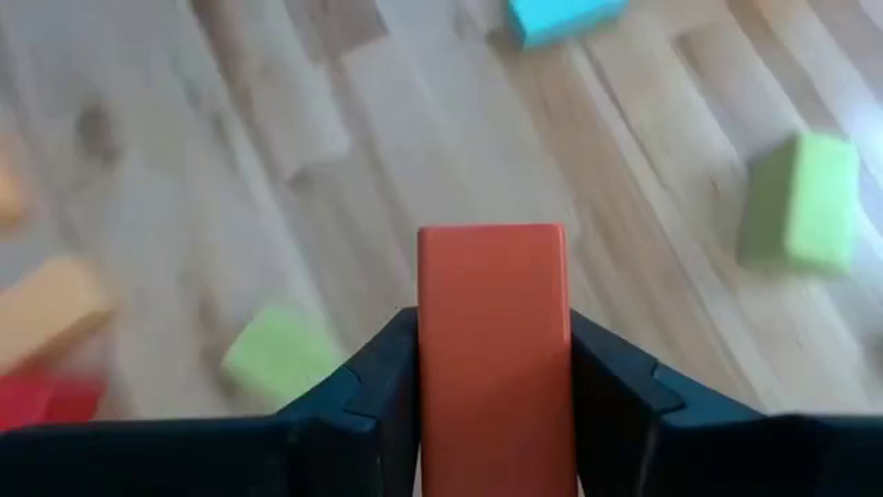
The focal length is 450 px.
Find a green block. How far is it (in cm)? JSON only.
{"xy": [802, 209], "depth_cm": 19.5}
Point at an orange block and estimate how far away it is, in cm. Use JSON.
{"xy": [494, 305], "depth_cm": 8.5}
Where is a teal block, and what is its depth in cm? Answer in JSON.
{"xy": [547, 20], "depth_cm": 22.3}
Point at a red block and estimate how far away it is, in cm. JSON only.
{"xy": [44, 399], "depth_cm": 16.6}
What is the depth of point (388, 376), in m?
0.071
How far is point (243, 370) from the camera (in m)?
0.183
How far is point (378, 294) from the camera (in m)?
0.207
